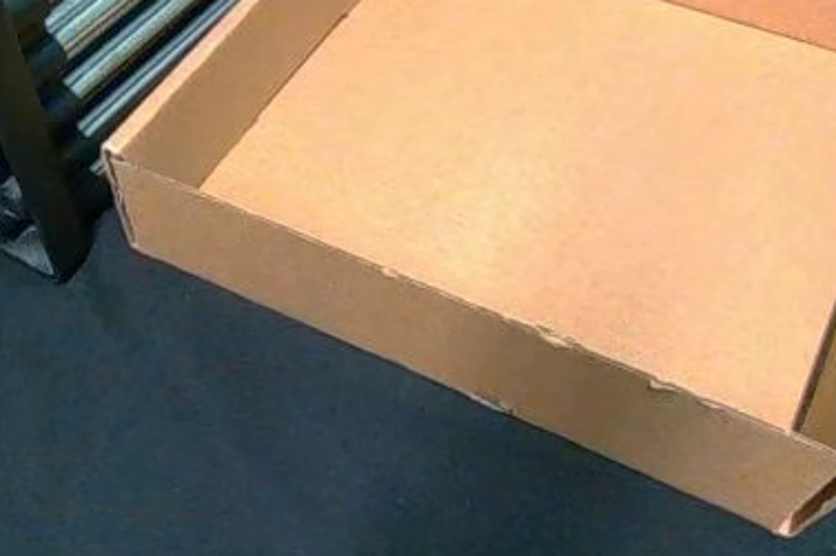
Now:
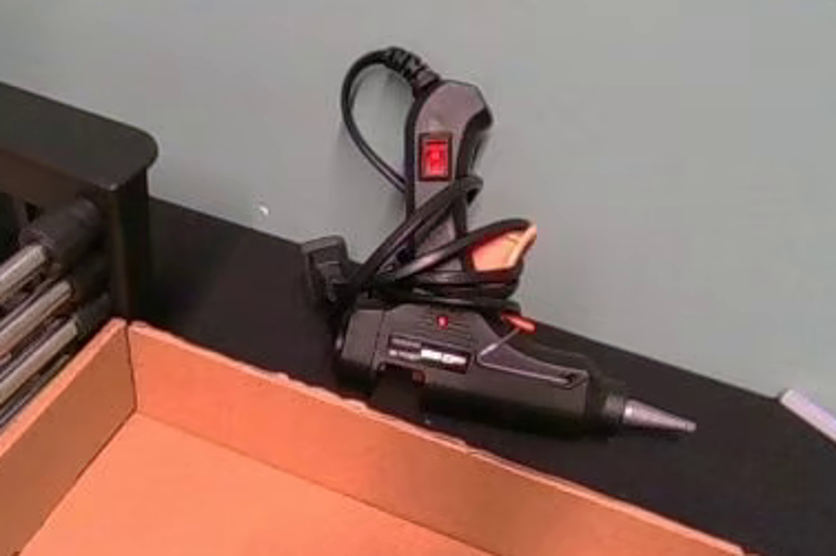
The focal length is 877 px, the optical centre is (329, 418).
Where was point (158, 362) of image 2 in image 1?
out of view
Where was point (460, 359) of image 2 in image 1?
out of view
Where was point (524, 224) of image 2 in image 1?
out of view
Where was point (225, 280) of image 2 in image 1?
out of view
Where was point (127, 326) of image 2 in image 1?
out of view
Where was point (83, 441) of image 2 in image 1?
out of view
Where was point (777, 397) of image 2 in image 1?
out of view
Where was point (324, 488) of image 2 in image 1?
out of view
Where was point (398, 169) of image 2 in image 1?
out of view
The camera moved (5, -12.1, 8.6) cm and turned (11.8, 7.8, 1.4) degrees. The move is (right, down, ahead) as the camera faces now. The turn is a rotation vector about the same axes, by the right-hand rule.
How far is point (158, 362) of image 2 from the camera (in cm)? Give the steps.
Same point in image 1: out of view, so can't triangulate
Estimated depth: about 28.1 cm
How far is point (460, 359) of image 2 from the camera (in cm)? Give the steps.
Same point in image 1: out of view, so can't triangulate
Estimated depth: about 29.6 cm
